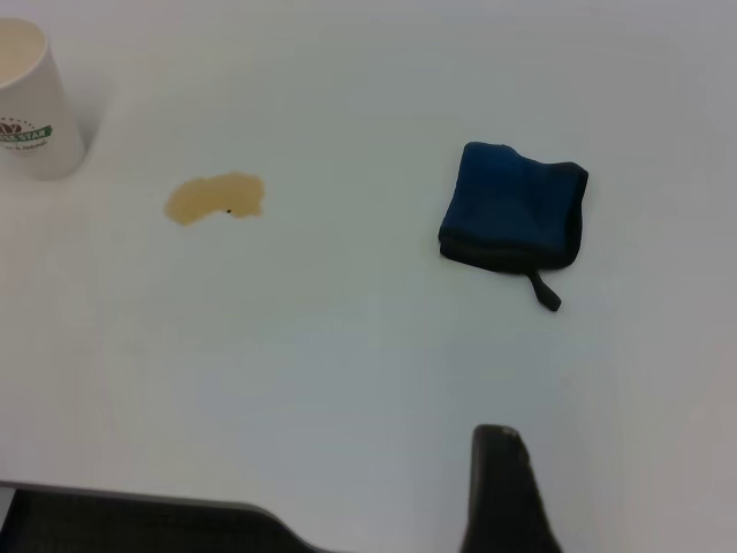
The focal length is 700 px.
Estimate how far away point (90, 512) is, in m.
0.460
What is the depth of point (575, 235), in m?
0.540
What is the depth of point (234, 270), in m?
0.558
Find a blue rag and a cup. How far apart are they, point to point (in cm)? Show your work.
Blue rag: at (513, 218), depth ≈ 54.4 cm
Cup: at (42, 143), depth ≈ 58.0 cm
Gap in the image plane ≈ 38.5 cm
Depth gap = 58.0 - 54.4 = 3.6 cm
Straight-line distance = sqrt(gap in the image plane^2 + depth gap^2) = sqrt(38.5^2 + 3.6^2) = 38.7 cm
